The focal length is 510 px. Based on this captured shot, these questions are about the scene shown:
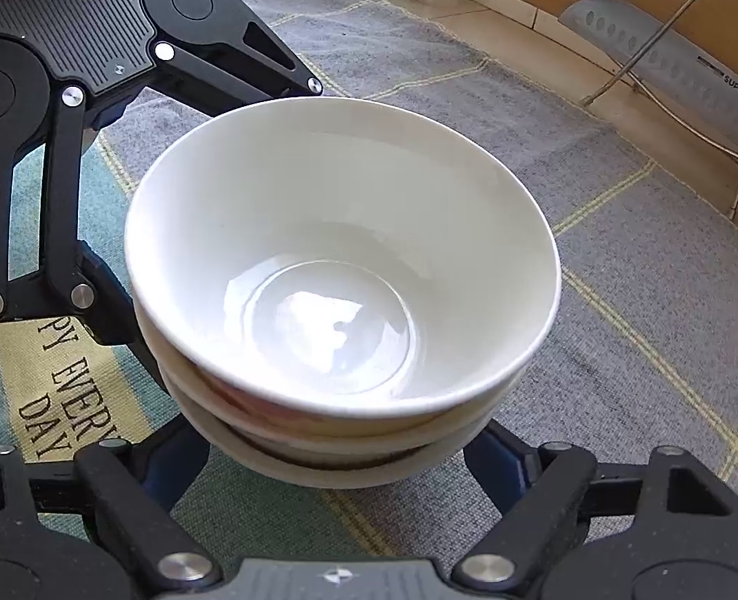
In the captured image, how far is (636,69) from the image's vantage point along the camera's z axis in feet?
1.074

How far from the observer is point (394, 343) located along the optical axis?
0.144 metres

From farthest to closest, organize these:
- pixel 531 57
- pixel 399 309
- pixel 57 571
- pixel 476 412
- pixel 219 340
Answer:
pixel 531 57 → pixel 399 309 → pixel 219 340 → pixel 476 412 → pixel 57 571

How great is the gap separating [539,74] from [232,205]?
35.2cm

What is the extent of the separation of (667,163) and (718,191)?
47 mm

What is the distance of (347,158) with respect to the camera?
5.90 inches

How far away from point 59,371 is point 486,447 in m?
0.171

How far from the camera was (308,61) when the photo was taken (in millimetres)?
348

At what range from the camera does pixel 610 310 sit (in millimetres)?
236

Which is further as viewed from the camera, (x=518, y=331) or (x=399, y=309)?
(x=399, y=309)

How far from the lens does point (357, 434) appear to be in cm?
9.2

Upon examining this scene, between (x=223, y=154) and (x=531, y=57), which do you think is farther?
(x=531, y=57)

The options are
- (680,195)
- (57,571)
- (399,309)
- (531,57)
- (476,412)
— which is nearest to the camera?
(57,571)

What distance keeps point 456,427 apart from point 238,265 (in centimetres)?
7.8

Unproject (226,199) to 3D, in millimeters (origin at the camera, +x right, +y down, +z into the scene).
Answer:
(-39, -28, 136)

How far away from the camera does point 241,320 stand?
13.8 centimetres

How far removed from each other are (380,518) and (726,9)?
394mm

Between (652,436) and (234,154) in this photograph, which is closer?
(234,154)

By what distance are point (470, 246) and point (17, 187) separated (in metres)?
0.264

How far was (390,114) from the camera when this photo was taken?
14.5cm

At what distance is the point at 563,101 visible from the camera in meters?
0.362

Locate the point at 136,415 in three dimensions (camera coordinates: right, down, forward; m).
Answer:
(-0.089, 0.045, 0.180)

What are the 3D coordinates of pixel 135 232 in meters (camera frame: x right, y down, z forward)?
(-0.050, -0.015, 0.102)
